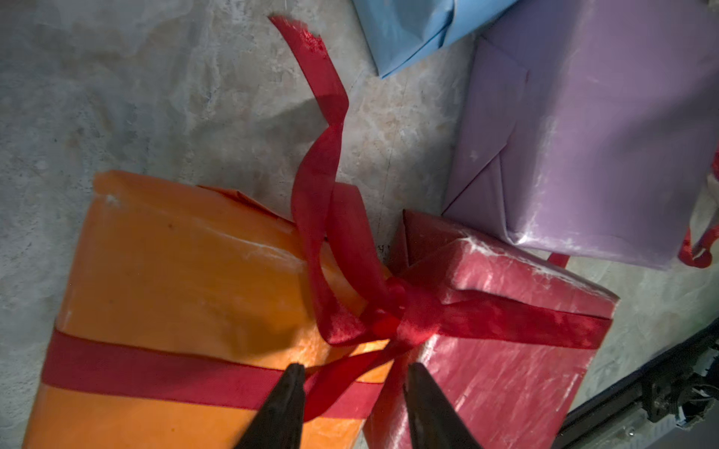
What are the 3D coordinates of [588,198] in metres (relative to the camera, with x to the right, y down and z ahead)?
(0.127, -0.016, 0.136)

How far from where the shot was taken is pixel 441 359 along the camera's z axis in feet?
0.452

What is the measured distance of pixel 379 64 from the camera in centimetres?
16.3

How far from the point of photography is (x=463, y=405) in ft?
0.486

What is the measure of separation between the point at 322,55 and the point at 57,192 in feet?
0.571

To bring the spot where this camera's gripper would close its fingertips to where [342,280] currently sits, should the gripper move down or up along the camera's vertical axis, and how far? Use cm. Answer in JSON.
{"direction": "up", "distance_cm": 3.0}

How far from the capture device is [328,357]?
11.5cm

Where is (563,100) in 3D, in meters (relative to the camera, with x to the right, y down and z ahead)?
(0.102, -0.059, 0.122)

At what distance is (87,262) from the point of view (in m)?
0.087

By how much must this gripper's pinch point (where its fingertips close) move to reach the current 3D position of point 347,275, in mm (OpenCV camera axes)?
(-3, -32, 14)

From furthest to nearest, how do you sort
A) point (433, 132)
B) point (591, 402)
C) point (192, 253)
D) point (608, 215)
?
point (591, 402), point (433, 132), point (608, 215), point (192, 253)

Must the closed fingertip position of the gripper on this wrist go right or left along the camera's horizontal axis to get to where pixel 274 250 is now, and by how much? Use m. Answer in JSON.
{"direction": "left", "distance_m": 0.032}

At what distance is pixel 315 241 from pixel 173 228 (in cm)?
5.2

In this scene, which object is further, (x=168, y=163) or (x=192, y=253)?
(x=168, y=163)

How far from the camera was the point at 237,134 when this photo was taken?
0.162m

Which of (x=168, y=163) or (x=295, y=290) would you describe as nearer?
(x=295, y=290)

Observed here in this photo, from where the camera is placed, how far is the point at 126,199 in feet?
0.285

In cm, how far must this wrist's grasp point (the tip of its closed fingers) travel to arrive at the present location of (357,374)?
1.8

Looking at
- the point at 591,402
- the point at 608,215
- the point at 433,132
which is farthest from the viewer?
the point at 591,402

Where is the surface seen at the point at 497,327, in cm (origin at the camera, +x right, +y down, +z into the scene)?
(7.4, 4.8, 13.0)

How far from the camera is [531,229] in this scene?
0.439 ft

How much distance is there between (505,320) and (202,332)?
144mm

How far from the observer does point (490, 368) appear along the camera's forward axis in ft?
0.484

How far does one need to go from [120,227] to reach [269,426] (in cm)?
8.0

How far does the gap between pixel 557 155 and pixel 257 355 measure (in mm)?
169

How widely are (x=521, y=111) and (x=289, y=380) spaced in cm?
16.3

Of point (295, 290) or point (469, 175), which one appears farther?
point (469, 175)
